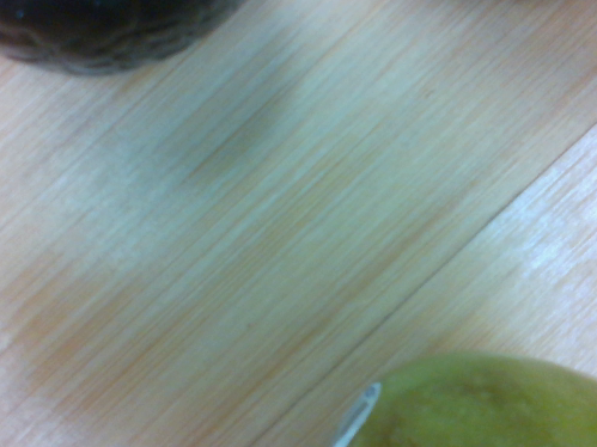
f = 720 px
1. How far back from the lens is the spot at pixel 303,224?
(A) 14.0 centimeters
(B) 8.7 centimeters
A
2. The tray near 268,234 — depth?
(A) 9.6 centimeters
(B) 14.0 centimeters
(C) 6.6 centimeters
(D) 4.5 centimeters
B
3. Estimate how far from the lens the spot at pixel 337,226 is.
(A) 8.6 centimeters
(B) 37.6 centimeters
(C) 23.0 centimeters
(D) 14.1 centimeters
D
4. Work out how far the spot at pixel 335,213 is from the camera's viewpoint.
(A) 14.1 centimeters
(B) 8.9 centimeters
A
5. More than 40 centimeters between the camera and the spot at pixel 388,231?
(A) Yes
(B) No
B
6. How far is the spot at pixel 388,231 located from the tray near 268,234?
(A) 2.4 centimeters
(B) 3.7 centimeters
A
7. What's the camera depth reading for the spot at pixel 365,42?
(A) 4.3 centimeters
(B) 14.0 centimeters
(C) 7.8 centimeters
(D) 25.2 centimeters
B
